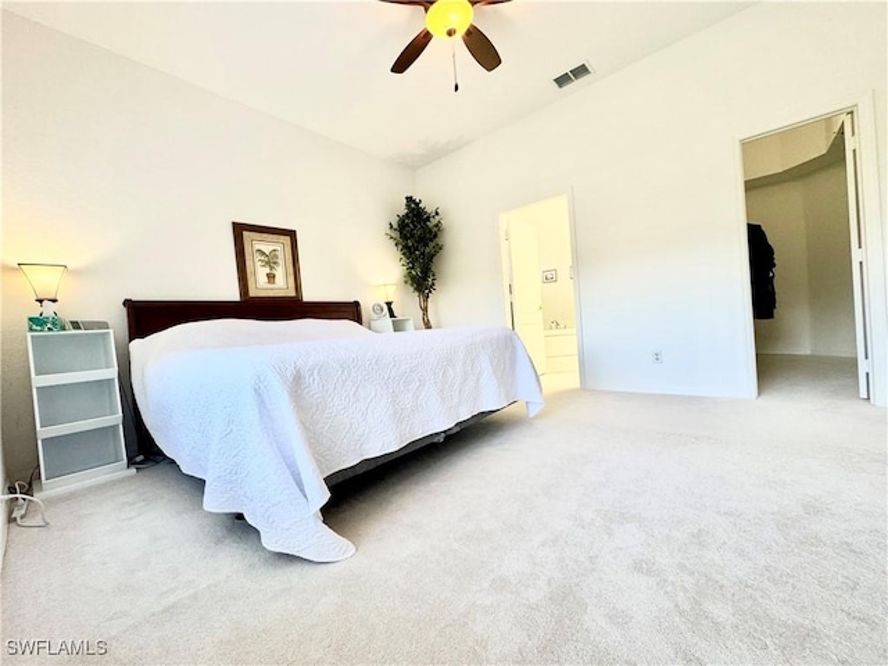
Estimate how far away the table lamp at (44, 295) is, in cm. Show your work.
Endpoints: (42, 263), (42, 331)
Real span ≈ 39.5 cm
Apparent span = 331 − 263 = 68 px
Focal length ≈ 370 px
Distance = focal length × real span ÷ apparent span = 370 × 39.5 ÷ 68 = 214.9 cm
